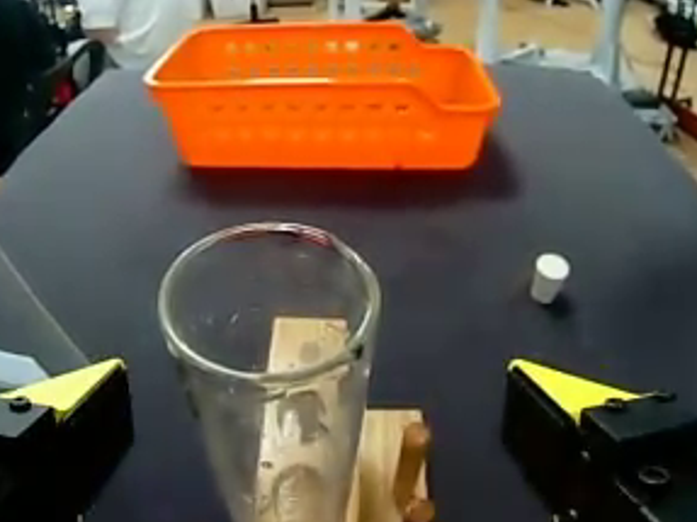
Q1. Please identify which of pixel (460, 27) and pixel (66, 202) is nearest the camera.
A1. pixel (66, 202)

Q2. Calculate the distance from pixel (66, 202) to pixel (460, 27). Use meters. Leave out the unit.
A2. 3.22

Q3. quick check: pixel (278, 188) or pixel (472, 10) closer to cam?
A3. pixel (278, 188)

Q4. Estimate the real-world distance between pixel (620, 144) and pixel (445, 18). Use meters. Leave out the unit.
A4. 3.22

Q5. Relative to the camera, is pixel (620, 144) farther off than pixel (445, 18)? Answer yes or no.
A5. no

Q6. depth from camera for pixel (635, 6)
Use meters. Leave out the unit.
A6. 3.89

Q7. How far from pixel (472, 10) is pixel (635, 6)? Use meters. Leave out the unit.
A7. 1.95

